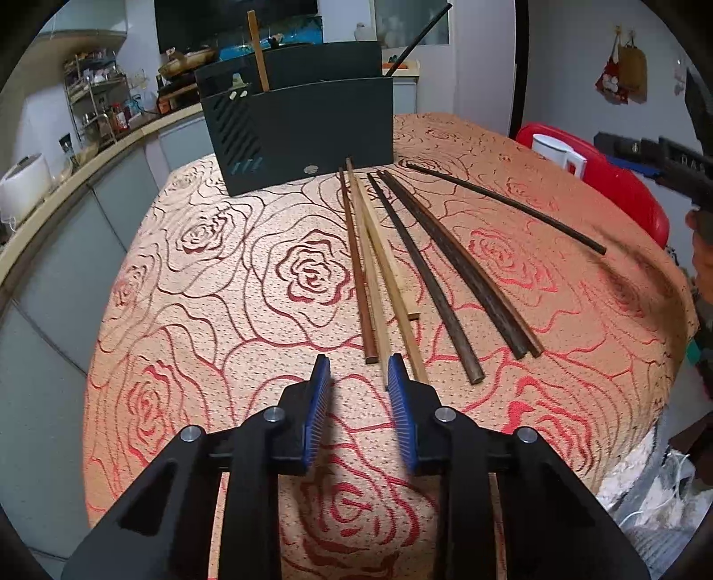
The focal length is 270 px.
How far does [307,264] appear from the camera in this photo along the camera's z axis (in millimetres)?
195

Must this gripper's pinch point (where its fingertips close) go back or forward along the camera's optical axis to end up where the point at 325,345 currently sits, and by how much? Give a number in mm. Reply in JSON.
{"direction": "forward", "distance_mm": 19}

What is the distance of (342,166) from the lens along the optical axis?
0.303 meters

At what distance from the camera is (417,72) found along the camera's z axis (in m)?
0.870

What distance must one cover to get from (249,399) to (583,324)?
0.709 ft

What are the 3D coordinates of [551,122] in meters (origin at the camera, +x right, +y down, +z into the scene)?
(1.554, -1.380, 1.428)

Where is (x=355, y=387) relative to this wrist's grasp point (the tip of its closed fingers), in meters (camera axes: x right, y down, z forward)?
(0.000, 0.011, 0.001)

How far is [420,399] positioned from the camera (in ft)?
0.290

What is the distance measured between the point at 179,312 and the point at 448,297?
18.8 cm

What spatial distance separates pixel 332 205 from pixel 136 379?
0.728 feet

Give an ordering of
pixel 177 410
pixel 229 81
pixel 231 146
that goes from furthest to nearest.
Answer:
pixel 231 146
pixel 229 81
pixel 177 410

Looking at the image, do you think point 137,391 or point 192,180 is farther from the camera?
point 192,180

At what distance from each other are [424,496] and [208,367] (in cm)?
13.4

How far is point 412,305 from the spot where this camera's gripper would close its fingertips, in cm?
5.1

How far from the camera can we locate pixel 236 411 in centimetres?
12.4

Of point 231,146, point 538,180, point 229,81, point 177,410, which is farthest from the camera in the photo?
point 538,180

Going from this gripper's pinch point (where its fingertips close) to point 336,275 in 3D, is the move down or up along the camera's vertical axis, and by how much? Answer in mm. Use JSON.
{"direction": "up", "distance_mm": 49}

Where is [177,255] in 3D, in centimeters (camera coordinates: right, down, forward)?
(-17.1, -3.9, 22.1)

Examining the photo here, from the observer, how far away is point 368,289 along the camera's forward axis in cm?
17.5

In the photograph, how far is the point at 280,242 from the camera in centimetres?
21.7

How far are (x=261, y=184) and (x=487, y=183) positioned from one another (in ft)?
0.872

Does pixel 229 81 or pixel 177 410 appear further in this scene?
pixel 229 81

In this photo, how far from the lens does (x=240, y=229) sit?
9.28 inches

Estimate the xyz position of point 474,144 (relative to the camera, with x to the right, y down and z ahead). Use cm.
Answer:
(20.0, -25.5, 38.1)

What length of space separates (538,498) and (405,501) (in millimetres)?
68

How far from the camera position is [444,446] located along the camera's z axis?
0.221ft

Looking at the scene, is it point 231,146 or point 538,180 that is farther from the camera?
point 538,180
